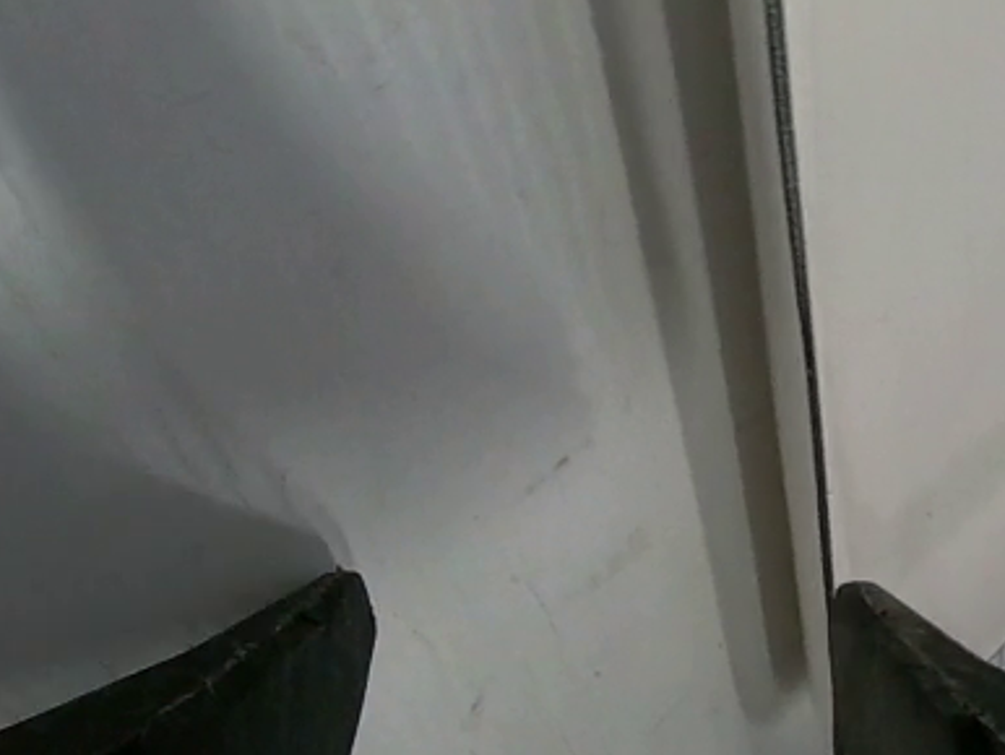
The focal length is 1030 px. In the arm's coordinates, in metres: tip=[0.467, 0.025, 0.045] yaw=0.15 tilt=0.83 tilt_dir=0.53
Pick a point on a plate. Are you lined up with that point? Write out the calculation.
Plate: pixel (990, 162)
Going straight down, the gripper lands at: (474, 517)
Error right in the image ≈ 0.144 m
Error up in the image ≈ 0.027 m
Image right, in the arm's axes = (cos(yaw), sin(yaw)) = (cos(0.15), sin(0.15)) = (0.989, 0.149)
Image up, in the arm's axes = (-sin(yaw), cos(yaw)) = (-0.149, 0.989)
Move = error right · image right + error up · image up = 0.144 · (0.989, 0.149) + 0.027 · (-0.149, 0.989) = (0.138, 0.048) m
Goal = tip + move = (0.467, 0.025) + (0.138, 0.048) = (0.605, 0.073) m
Distance to move = √(0.138² + 0.048²) = 0.146 m
Lined up (within 0.02 m)? 0.146 ≥ 0.02, so no
